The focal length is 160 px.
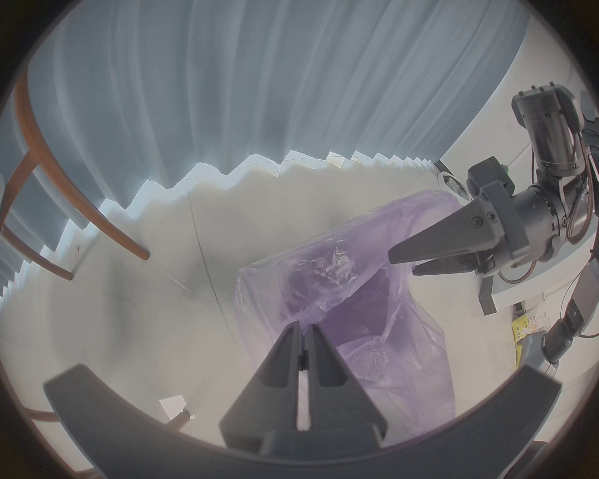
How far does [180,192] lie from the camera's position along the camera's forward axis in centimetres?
47.6

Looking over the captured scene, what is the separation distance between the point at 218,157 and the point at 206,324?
49.6 cm

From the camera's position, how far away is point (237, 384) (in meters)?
0.282

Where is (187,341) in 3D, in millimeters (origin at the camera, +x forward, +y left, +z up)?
(298, 264, -241)

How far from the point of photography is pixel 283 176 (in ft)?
2.089

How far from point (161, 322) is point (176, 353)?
0.083m

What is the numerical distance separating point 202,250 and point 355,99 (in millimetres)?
778

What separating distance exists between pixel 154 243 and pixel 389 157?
4.460 feet

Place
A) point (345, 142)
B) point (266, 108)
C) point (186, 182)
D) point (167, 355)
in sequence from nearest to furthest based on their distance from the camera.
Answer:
point (167, 355)
point (266, 108)
point (186, 182)
point (345, 142)

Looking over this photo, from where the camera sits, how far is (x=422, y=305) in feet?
1.697

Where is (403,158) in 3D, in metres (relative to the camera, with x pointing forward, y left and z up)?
(1.042, -0.809, 0.637)

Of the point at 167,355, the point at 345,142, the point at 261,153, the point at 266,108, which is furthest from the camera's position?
the point at 345,142

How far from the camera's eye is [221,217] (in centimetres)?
47.7

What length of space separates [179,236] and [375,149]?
3.483 feet

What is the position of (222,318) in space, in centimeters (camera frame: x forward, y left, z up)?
(34.9, 18.6, -19.0)

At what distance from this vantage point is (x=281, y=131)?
1.647 feet

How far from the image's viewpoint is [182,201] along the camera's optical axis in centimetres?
46.4

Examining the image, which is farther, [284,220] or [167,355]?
[284,220]

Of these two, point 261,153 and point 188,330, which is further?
point 261,153

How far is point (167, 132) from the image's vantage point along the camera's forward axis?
0.304m

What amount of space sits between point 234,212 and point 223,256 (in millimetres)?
154

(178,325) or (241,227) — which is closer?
(178,325)

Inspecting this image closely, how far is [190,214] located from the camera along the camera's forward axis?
45.2cm
